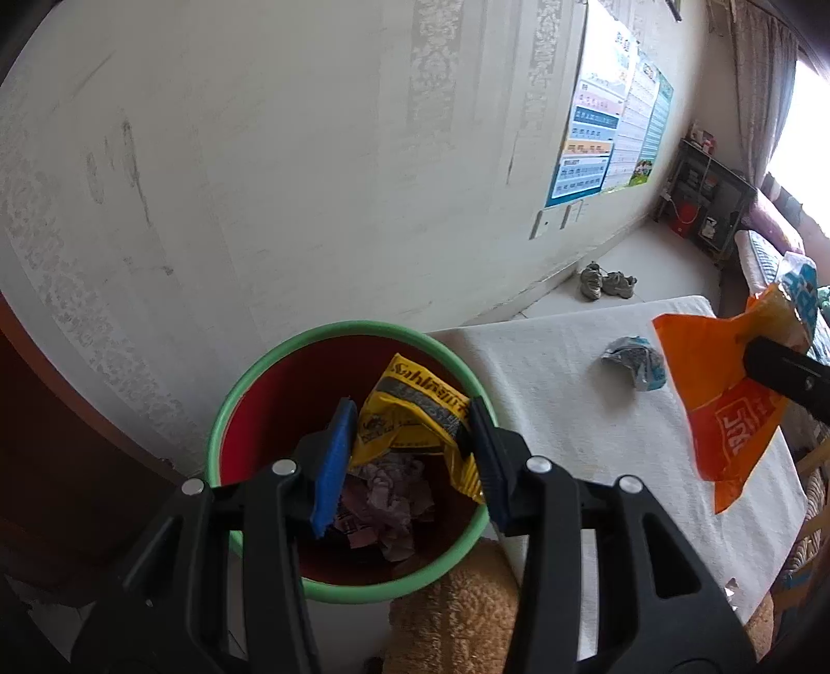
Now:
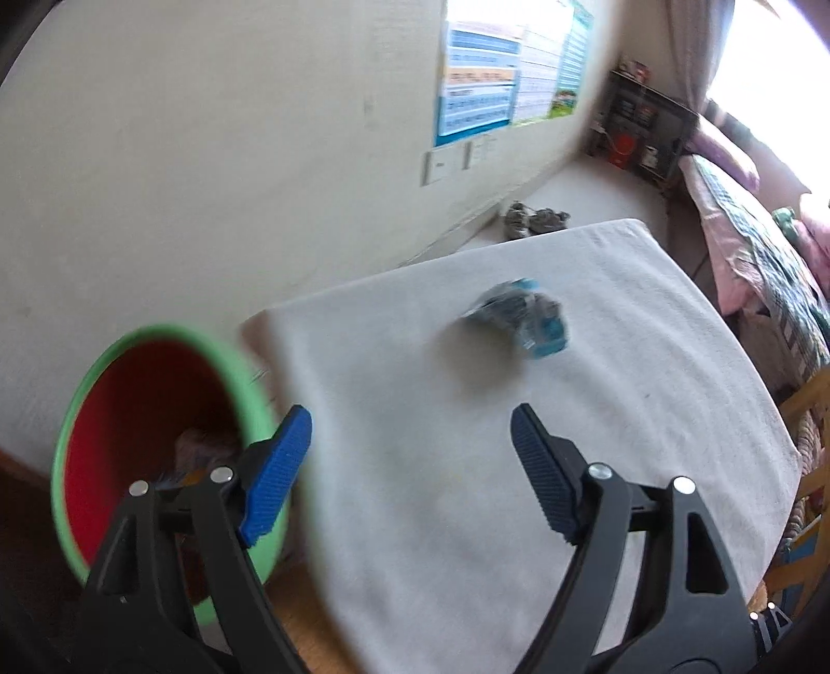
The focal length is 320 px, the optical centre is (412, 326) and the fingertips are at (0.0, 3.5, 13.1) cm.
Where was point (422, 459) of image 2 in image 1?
[582, 449]
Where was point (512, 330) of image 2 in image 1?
[632, 371]
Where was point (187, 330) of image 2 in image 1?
[407, 329]
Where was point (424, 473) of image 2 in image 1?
[584, 458]
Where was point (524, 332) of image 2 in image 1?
[641, 373]
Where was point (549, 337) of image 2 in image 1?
[655, 378]
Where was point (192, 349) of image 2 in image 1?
[416, 345]
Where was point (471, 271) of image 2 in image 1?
[600, 326]
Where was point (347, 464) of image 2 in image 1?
[539, 448]
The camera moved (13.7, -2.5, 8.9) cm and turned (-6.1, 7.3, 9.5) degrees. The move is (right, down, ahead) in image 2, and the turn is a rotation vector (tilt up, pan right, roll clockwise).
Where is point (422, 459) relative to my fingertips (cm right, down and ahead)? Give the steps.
Same point in image 1: (582, 449)
Lens distortion: too large to triangulate
Depth by eye ≈ 19.8 cm
Right of the camera ≈ 0.6 cm
Down from the camera ≈ 8.8 cm
Offset = (right, down, depth) − fingertips = (0.6, 8.8, 19.8) − (0.0, 3.5, 13.1) = (0.6, 5.3, 6.7) cm
Between the fingers? no
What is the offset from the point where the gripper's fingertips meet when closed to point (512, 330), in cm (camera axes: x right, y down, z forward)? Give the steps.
Same point in image 1: (632, 371)
Lens distortion: too large to triangulate
Depth by eye ≈ 24.1 cm
Right of the camera ≈ 7.7 cm
Down from the camera ≈ 0.4 cm
Offset = (right, down, depth) − fingertips = (7.7, 0.4, 24.1) − (0.0, 3.5, 13.1) = (7.7, -3.1, 11.0) cm
Between the fingers? no
